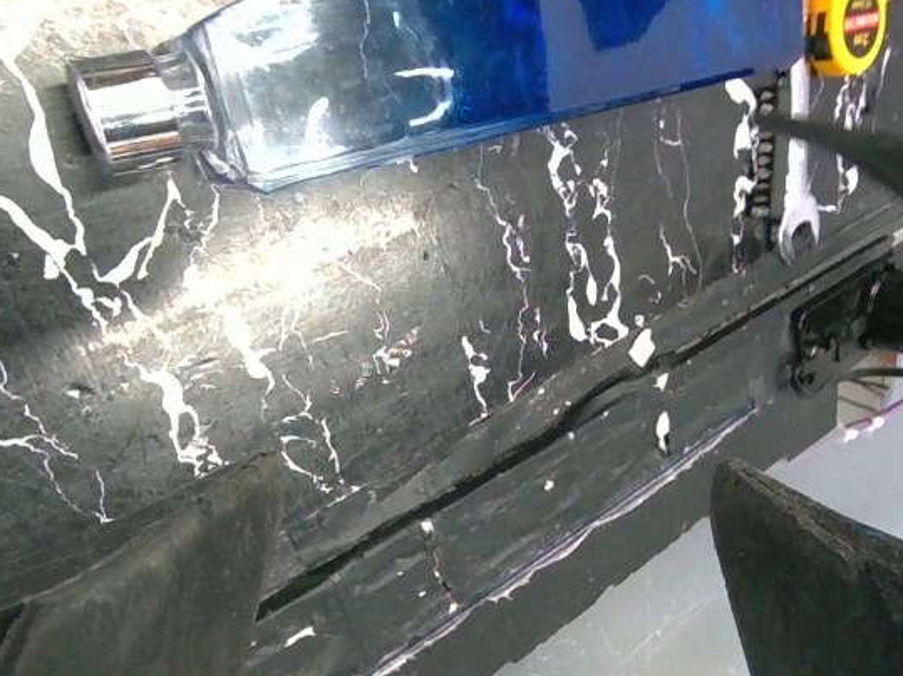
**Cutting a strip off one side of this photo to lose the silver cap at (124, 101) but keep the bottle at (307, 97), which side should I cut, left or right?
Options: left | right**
left

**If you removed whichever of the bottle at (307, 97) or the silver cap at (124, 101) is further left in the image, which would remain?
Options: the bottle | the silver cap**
the bottle

